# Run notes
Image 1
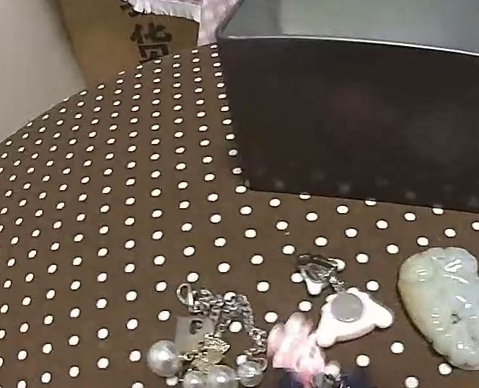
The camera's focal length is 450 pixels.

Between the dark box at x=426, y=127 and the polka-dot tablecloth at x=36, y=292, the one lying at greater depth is the polka-dot tablecloth.
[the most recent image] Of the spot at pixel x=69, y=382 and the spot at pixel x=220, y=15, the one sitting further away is the spot at pixel x=220, y=15.
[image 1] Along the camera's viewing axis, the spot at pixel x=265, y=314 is 14 cm out.
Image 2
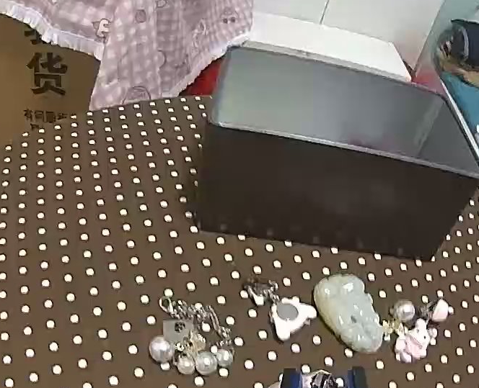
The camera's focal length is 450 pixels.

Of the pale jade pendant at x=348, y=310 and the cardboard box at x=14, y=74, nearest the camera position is the pale jade pendant.
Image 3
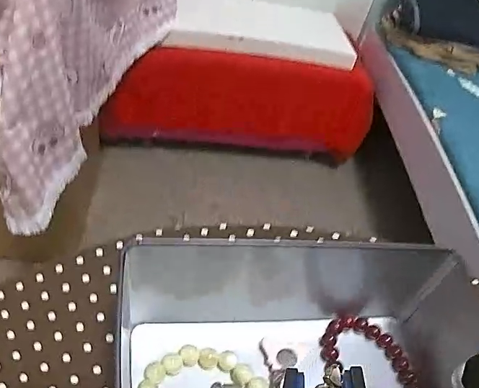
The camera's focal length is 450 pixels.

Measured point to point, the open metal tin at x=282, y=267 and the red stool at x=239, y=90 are 106 cm apart.
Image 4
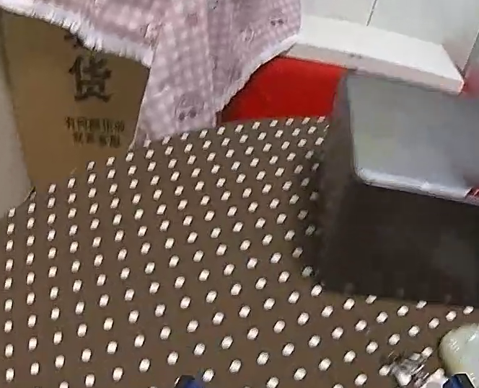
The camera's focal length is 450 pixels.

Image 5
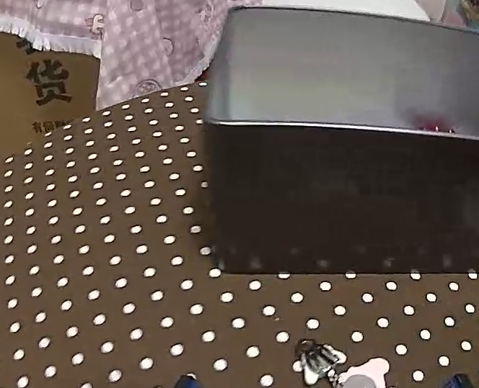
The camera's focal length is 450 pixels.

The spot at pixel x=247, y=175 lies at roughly 13 cm from the camera.
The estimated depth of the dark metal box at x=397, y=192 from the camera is 13 cm.
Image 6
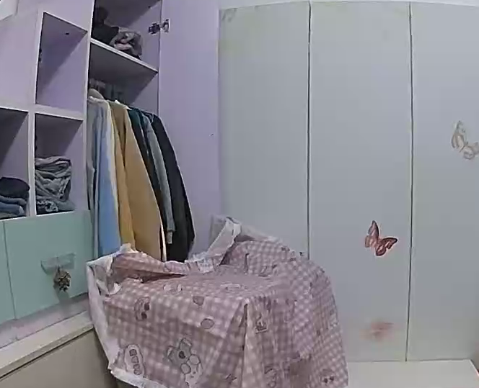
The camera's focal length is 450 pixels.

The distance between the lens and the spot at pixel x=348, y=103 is 169 cm.
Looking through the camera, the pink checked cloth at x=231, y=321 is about 101 cm away.
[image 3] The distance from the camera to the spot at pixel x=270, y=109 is 124 cm.
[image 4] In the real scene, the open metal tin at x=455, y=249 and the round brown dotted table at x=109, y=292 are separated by 15 cm, point to point.
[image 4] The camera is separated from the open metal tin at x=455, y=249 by 17 cm.
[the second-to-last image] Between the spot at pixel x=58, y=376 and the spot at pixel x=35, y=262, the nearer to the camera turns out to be the spot at pixel x=58, y=376.
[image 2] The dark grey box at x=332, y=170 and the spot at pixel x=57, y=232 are 15 cm apart.
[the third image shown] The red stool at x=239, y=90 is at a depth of 119 cm.
